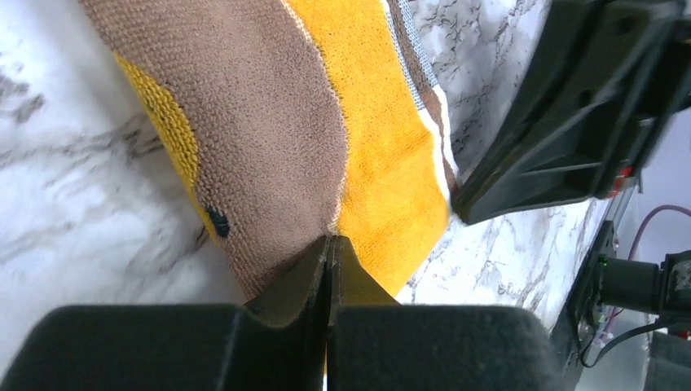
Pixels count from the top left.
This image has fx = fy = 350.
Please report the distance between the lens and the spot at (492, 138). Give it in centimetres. 26.2 centimetres.
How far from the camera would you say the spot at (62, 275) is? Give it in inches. 3.7 inches.
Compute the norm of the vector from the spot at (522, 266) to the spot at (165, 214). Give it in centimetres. 29.5 centimetres.
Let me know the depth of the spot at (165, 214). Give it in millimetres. 112 millimetres.
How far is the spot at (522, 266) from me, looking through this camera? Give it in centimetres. 31.0 centimetres.
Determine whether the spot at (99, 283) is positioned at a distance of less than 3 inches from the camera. Nope.
